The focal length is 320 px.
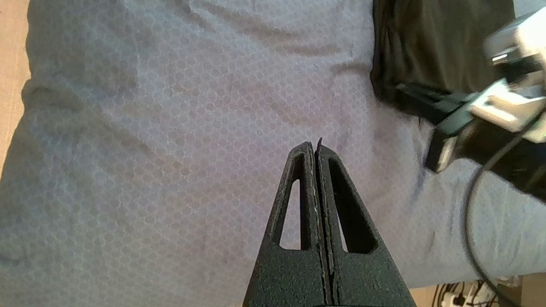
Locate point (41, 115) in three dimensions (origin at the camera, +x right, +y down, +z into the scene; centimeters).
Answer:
(-17.1, -2.8, 24.0)

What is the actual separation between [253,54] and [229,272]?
0.624 ft

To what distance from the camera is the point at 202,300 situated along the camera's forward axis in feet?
0.936

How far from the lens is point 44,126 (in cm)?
23.7

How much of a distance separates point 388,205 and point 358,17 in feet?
0.662

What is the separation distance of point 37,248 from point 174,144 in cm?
12.4

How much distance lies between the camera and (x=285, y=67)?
286 mm

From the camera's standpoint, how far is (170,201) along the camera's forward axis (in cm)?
24.7

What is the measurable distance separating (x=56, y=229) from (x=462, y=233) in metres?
0.449

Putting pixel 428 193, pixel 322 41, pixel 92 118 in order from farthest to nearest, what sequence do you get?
pixel 428 193 → pixel 322 41 → pixel 92 118

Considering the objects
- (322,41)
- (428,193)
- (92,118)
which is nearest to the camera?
(92,118)

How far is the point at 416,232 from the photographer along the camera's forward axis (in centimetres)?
37.3

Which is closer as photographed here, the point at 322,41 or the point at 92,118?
the point at 92,118

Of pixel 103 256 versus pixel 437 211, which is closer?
pixel 103 256

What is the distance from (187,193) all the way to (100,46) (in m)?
0.122

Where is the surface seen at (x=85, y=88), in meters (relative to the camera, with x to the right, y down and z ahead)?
(-0.133, -0.046, 0.231)

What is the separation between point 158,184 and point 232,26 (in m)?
0.139

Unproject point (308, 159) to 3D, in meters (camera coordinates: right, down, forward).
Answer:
(0.012, 0.002, 0.110)

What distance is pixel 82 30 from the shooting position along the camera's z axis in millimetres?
232

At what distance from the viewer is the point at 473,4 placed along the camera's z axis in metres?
0.378

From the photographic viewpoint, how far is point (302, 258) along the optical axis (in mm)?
78

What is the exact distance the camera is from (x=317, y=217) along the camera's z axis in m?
0.089

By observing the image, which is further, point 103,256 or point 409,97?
point 409,97
